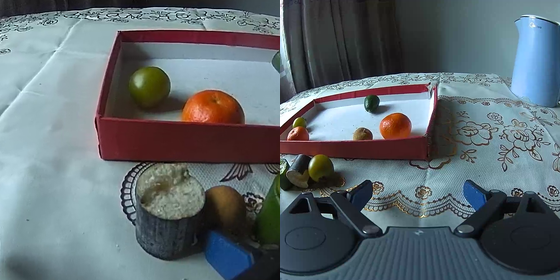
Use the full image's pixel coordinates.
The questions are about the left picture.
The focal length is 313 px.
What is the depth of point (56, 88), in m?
0.295
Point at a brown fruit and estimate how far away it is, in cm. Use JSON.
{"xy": [226, 208], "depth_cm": 14.3}
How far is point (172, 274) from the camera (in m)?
0.141
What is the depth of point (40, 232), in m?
0.167
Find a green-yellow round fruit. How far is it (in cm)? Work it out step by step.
Position in the image: (149, 86)
Edges: (136, 70), (162, 102)
Span in the image = sqrt((162 - 136)^2 + (102 - 70)^2) = 41 px
Real span: about 3.3 cm
Distance from the camera = focal length * real span / span in the image = 313 * 3.3 / 41 = 25.2 cm
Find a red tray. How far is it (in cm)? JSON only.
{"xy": [256, 140], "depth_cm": 17.9}
